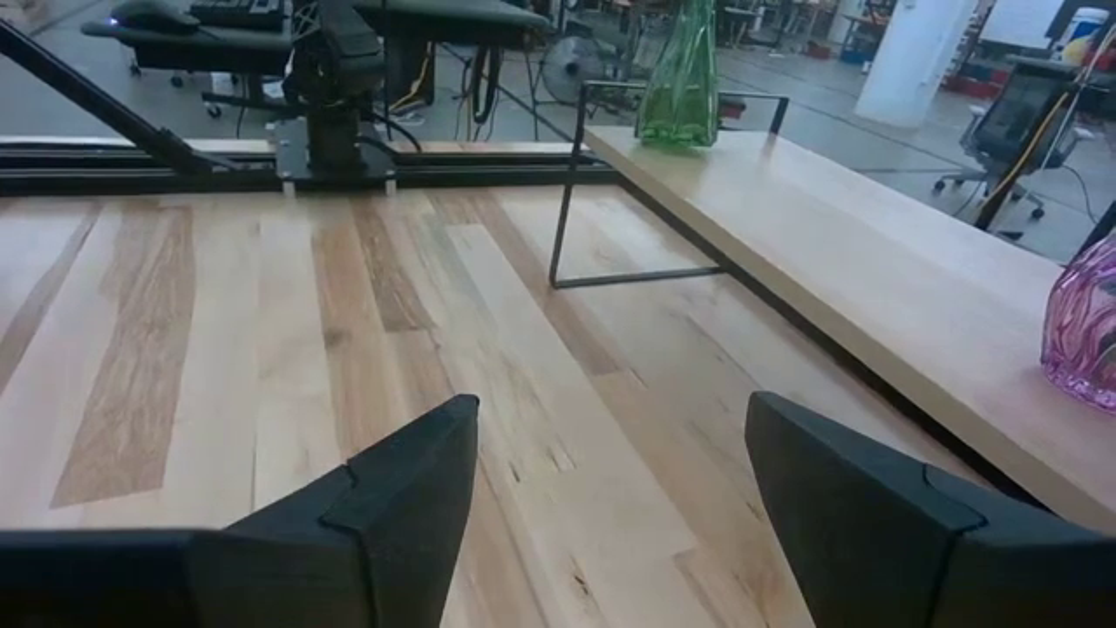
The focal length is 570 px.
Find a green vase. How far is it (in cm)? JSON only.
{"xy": [675, 122], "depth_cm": 41.0}
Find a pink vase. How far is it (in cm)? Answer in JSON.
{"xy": [1078, 332], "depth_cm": 20.7}
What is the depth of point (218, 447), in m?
0.32
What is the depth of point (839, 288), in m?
0.26
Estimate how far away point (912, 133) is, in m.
4.19
